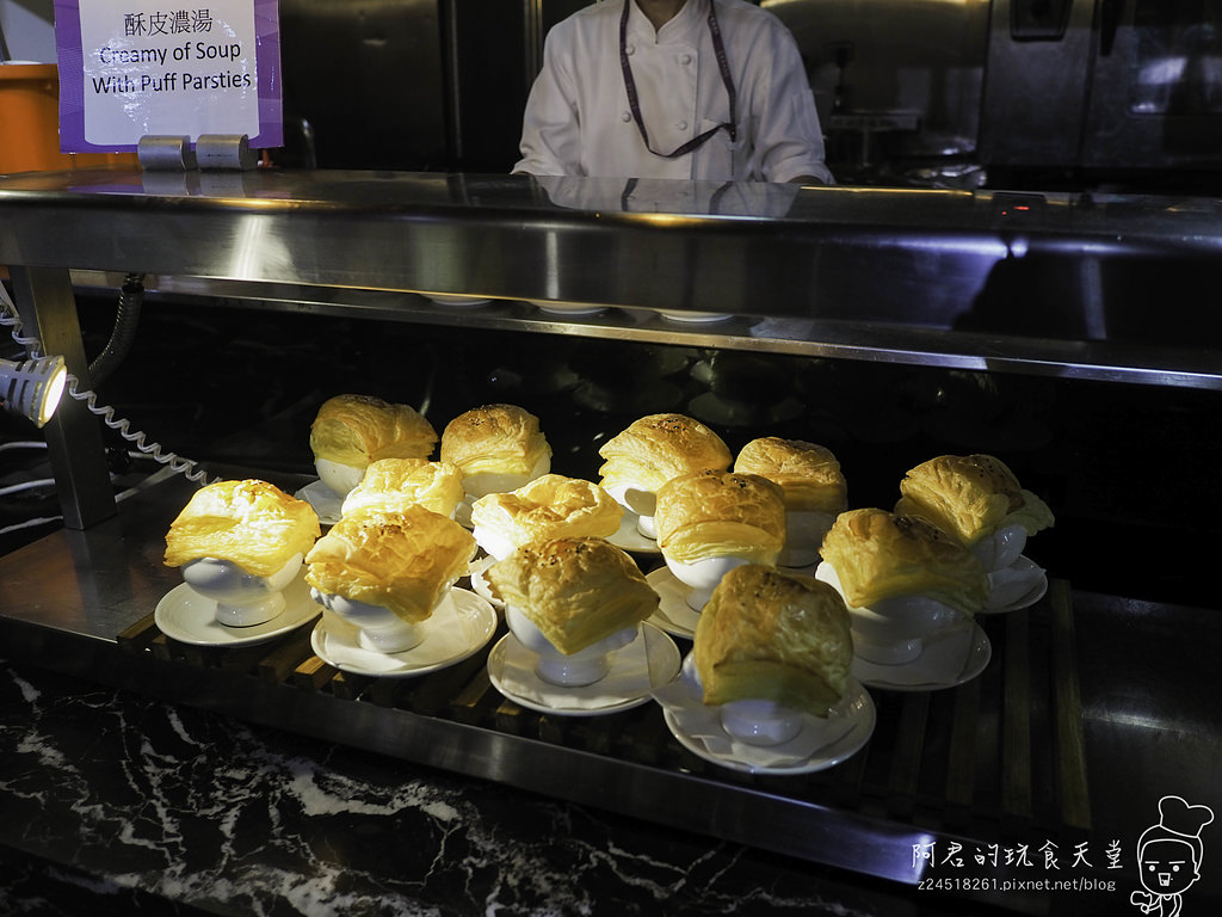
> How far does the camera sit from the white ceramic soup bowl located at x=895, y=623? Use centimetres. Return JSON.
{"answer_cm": 103.3}
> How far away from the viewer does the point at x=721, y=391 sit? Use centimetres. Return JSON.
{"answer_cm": 143.6}
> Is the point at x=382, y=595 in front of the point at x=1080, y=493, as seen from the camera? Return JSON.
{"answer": true}
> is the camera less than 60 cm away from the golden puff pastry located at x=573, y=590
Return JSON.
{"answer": false}
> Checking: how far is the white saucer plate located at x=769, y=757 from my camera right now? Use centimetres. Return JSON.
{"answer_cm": 95.6}
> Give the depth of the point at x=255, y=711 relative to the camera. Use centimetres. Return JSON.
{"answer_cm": 110.1}
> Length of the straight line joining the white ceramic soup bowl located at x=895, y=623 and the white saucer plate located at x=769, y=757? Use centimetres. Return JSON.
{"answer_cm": 15.1}
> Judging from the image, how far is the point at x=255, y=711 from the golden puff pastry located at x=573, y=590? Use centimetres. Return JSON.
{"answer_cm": 28.9}
